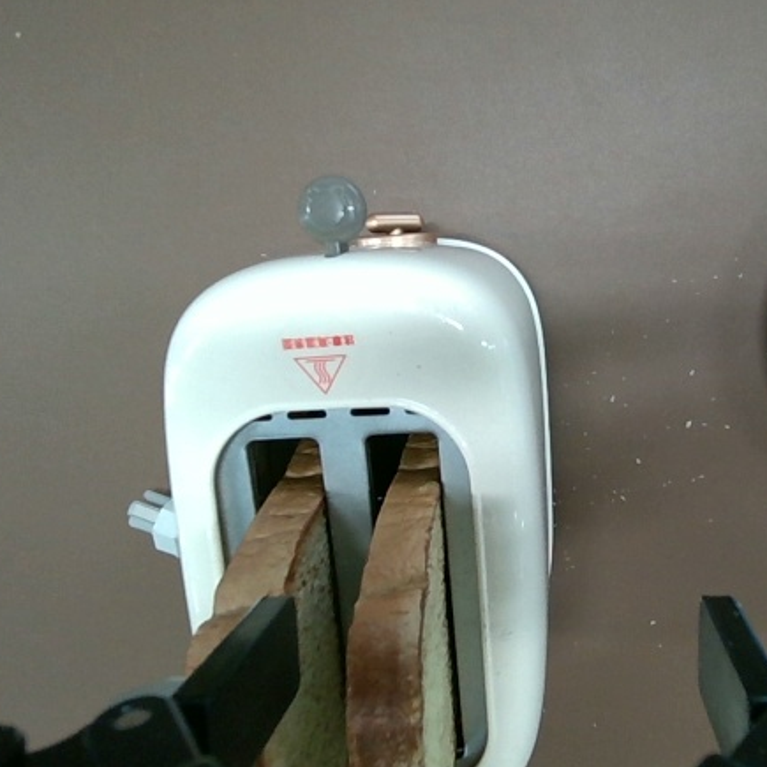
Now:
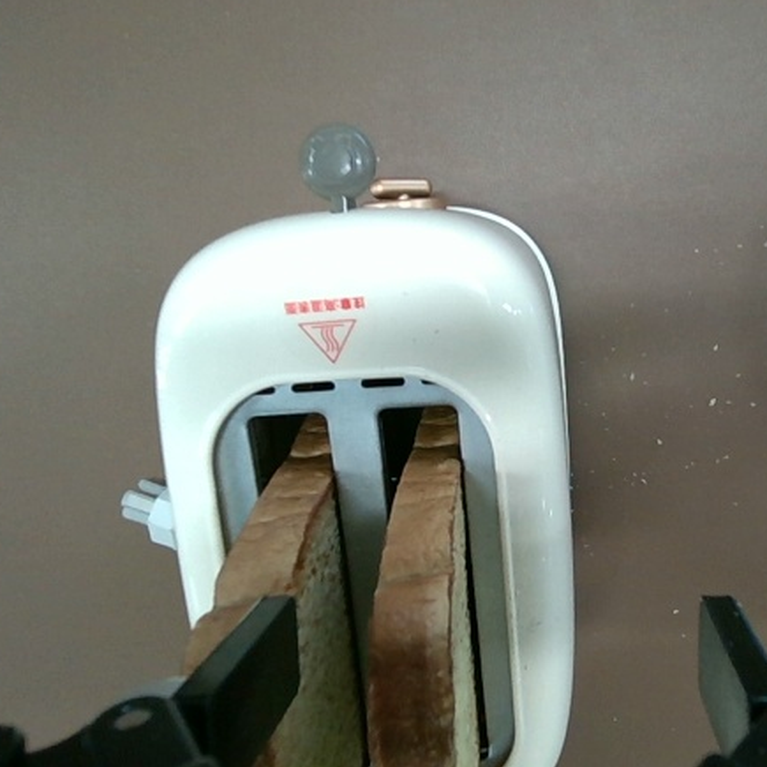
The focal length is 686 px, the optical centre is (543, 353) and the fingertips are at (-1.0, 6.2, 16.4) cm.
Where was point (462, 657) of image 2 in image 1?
[436, 663]
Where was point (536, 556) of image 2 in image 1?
[509, 571]
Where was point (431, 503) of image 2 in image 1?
[410, 523]
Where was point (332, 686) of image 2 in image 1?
[319, 688]
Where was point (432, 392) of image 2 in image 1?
[415, 420]
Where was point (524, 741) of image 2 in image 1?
[496, 742]
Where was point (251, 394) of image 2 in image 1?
[250, 420]
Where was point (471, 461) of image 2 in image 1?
[450, 483]
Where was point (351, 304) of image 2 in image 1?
[342, 341]
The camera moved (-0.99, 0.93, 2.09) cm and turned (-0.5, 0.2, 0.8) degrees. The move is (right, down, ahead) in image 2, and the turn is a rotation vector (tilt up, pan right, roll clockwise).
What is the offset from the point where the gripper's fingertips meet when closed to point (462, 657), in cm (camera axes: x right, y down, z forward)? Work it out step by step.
In image 1: (436, 663)
Lens distortion: small
Without the rotation = (436, 663) rotated by (0.5, -0.2, -0.8) degrees = (438, 657)
Shift in x = 438 − 462 = -24 px
Pixels from centre = 438 − 543 = -105 px
Depth = (focal length × move right − pixels from centre × move ahead) / shift = (686 × (-0.99) − (-105) × 2.09) / (-24) = (-679.14 − (-219.45)) / (-24) = -459.69 / (-24) = 19.2 cm
Right of the camera = (x − centre x) × depth / focal length = (462 − 543) × 19.2 / 686 = -2.3 cm
Down from the camera = (y − centre y) × depth / focal length = (657 − 353) × 19.2 / 686 = 8.5 cm
Offset = (right, down, depth) − fingertips = (-2.3, 8.5, 19.2) − (-1.0, 6.2, 16.4) = (-1.3, 2.3, 2.8) cm
Would the fingertips close on that exact spot? no
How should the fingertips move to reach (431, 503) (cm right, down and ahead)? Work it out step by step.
In image 1: (410, 523)
Lens distortion: small
Without the rotation = (410, 523) rotated by (0.5, -0.2, -0.8) degrees = (410, 519)
Shift in x = 410 − 431 = -21 px
Pixels from centre = 410 − 543 = -133 px
Depth = (focal length × move right − pixels from centre × move ahead) / shift = (686 × (-0.99) − (-133) × 2.09) / (-21) = (-679.14 − (-277.97)) / (-21) = -401.17 / (-21) = 19.1 cm
Right of the camera = (x − centre x) × depth / focal length = (431 − 543) × 19.1 / 686 = -3.1 cm
Down from the camera = (y − centre y) × depth / focal length = (503 − 353) × 19.1 / 686 = 4.2 cm
Offset = (right, down, depth) − fingertips = (-3.1, 4.2, 19.1) − (-1.0, 6.2, 16.4) = (-2.1, -2.0, 2.7) cm
Would the fingertips close on that exact spot? no
